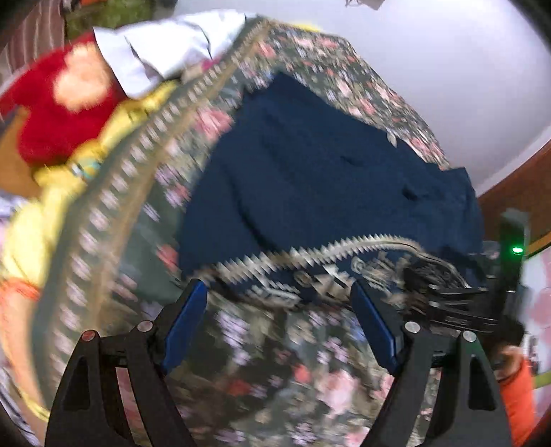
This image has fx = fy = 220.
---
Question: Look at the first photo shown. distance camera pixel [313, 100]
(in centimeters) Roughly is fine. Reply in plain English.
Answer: In camera coordinates, pixel [313, 100] has a depth of 24 cm.

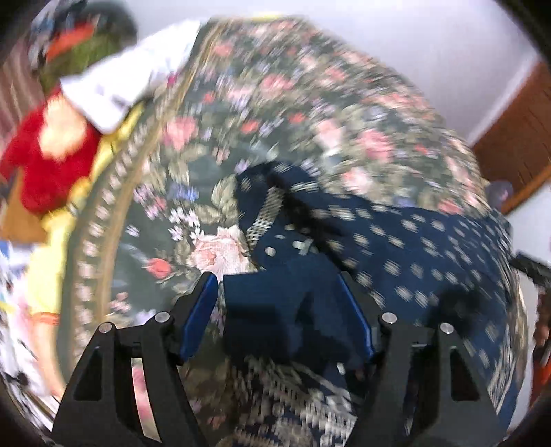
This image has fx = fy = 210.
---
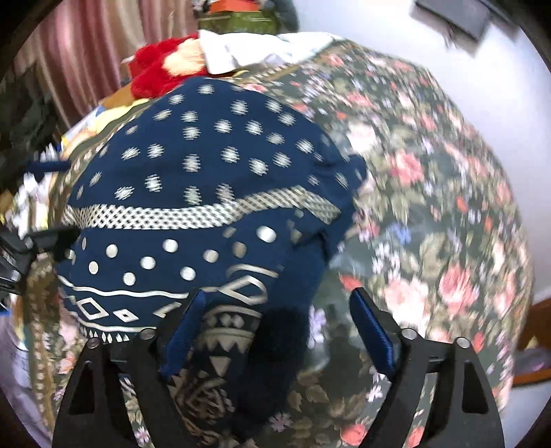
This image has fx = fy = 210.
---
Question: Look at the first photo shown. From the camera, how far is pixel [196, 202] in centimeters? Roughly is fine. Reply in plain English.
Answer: Looking through the camera, pixel [196, 202] is about 17 cm away.

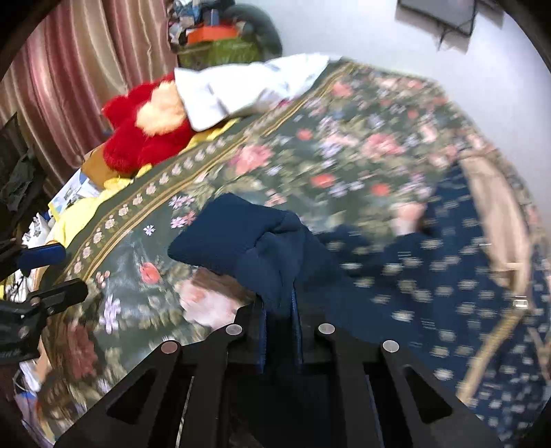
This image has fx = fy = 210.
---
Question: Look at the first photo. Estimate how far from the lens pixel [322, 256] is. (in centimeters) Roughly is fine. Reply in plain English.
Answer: Pixel [322, 256] appears at a camera distance of 16 cm.

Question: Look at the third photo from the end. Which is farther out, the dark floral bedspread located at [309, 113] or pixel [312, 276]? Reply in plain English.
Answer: Measured from the camera, the farther of the dark floral bedspread located at [309, 113] and pixel [312, 276] is the dark floral bedspread located at [309, 113].

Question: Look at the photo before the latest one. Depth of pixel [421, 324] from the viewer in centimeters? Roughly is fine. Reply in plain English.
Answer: Pixel [421, 324] has a depth from the camera of 13 cm.

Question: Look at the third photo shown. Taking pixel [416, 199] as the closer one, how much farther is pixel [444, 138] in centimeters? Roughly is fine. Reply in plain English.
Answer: The extra depth of pixel [444, 138] over pixel [416, 199] is 12 cm.

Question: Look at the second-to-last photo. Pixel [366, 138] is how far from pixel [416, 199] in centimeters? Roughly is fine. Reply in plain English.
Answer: The 3D distance between pixel [416, 199] and pixel [366, 138] comes to 10 cm.

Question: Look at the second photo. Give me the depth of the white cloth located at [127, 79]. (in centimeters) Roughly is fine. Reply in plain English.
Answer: Judging by eye, the white cloth located at [127, 79] is 26 cm from the camera.

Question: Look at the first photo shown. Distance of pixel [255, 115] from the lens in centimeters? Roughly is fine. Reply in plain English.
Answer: Pixel [255, 115] lies at roughly 21 cm from the camera.

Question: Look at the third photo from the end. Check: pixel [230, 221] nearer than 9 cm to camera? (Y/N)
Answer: N

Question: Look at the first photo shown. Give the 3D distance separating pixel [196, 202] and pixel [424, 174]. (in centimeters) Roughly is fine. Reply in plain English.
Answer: In the real scene, pixel [196, 202] and pixel [424, 174] are separated by 30 cm, point to point.

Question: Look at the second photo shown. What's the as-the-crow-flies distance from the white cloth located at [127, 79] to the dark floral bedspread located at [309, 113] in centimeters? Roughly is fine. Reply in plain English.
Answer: Measured in 3D, the distance from the white cloth located at [127, 79] to the dark floral bedspread located at [309, 113] is 35 cm.

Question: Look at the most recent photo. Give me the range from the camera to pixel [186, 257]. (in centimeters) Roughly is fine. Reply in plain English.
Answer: Pixel [186, 257] appears at a camera distance of 13 cm.

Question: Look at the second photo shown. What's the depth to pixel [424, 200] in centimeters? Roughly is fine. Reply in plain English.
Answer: The distance from the camera to pixel [424, 200] is 22 cm.

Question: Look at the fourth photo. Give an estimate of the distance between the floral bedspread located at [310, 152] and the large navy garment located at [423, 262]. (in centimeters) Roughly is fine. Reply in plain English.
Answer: The estimated distance from the large navy garment located at [423, 262] to the floral bedspread located at [310, 152] is 18 cm.

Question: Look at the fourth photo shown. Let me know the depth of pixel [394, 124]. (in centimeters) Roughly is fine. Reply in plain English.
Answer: Relative to the camera, pixel [394, 124] sits at a depth of 31 cm.

